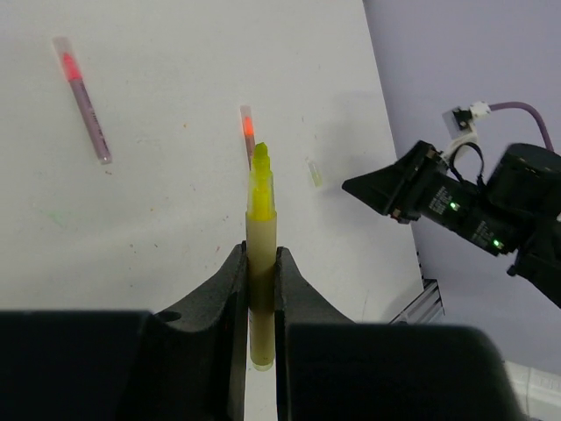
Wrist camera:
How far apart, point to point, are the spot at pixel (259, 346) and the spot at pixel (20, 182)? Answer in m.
My estimate is 0.269 metres.
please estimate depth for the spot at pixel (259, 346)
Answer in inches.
Somewhere near 5.7 inches.
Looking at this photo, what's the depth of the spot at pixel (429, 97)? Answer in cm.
The depth is 74.0 centimetres.
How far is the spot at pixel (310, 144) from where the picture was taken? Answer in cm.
It's roughly 55.8 centimetres from the lens.
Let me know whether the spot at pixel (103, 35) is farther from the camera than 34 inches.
no
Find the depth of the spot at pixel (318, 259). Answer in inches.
Looks like 21.3 inches.
